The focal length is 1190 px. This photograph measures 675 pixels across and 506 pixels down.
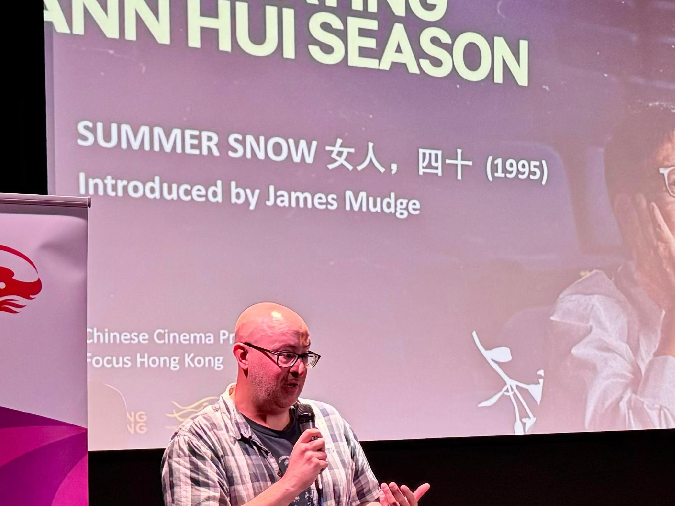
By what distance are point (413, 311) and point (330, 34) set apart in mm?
854

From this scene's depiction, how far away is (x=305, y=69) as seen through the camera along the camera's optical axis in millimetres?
3471

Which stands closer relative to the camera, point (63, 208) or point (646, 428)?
point (63, 208)

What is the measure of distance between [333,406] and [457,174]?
82 cm

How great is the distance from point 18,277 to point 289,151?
1190 mm

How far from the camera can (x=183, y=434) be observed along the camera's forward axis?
255 centimetres

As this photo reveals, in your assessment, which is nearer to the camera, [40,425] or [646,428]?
[40,425]

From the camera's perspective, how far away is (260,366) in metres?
2.56

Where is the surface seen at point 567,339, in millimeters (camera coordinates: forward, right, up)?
(3767, 738, -276)

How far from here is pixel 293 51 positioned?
3.46 m

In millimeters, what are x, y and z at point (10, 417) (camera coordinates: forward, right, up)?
(2390, -633, -323)

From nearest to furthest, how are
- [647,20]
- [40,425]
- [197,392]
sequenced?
[40,425] < [197,392] < [647,20]

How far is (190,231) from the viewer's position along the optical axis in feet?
10.9

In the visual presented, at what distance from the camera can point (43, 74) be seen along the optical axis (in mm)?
3187

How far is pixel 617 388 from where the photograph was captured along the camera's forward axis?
383 centimetres

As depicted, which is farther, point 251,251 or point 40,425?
point 251,251

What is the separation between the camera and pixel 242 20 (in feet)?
11.2

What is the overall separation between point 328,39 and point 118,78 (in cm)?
62

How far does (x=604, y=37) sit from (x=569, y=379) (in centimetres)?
112

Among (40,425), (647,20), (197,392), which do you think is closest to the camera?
(40,425)

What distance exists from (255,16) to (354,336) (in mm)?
958

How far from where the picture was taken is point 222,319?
3356mm

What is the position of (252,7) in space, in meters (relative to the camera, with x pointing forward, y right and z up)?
(3.41, -0.23, 0.69)
